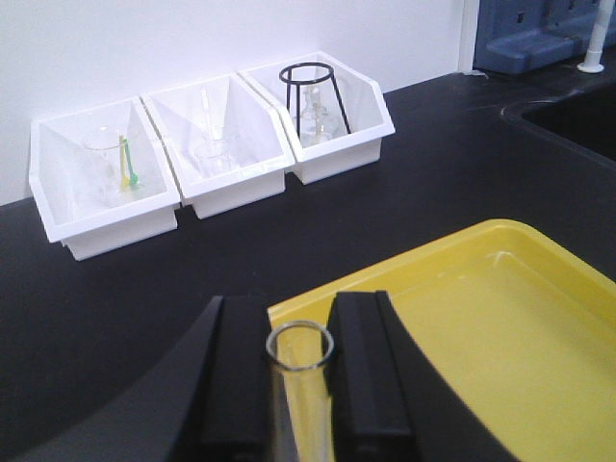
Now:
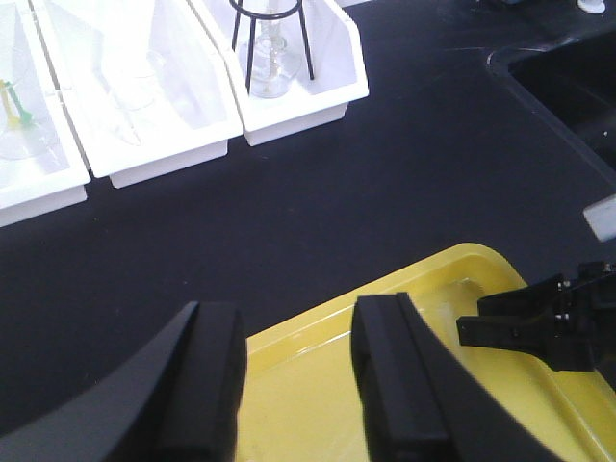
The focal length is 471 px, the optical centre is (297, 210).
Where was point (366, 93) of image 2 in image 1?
[392, 131]
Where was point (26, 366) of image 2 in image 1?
[128, 335]
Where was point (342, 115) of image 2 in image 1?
[377, 158]
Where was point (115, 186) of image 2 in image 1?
[199, 216]
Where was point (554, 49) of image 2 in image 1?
[562, 99]
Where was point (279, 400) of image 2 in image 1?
hidden
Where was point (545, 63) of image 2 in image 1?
[554, 109]
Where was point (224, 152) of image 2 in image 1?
[283, 188]
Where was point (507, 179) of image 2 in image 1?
[531, 185]
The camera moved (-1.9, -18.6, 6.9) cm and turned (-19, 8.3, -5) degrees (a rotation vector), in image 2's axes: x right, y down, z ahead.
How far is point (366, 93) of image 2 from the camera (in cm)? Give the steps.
Same point in image 1: (392, 131)
Lens distortion: small
Corrected for the turn = (392, 131) rotated by (19, -8.3, 5) degrees = (343, -35)
Disparity in y = -35 - 93 = -128 px
Pixels from centre = -35 - 210 = -245 px
Depth = (focal length * move down - pixels from centre * move ahead) / disparity = (471 * (-18.6) - (-245) * 6.9) / (-128) = (-8760.6 - (-1690.5)) / (-128) = -7070.1 / (-128) = 55.2 cm
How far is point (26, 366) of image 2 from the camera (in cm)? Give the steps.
Same point in image 1: (128, 335)
Lens distortion: small
Corrected for the turn = (128, 335) rotated by (19, -8.3, 5) degrees = (48, 160)
Disparity in y = 160 - 366 = -206 px
Pixels from centre = 160 - 210 = -50 px
Depth = (focal length * move down - pixels from centre * move ahead) / disparity = (471 * (-18.6) - (-50) * 6.9) / (-206) = (-8760.6 - (-345)) / (-206) = -8415.6 / (-206) = 40.9 cm
